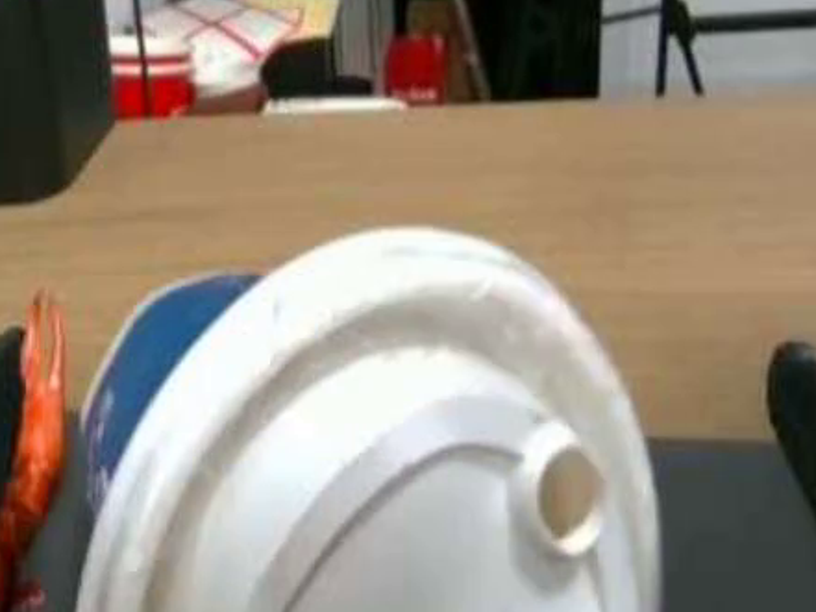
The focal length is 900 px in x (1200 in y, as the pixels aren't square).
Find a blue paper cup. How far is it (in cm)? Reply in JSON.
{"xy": [363, 598], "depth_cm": 12.1}
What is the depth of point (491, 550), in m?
0.125
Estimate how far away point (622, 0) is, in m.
2.247
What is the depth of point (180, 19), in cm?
103.5
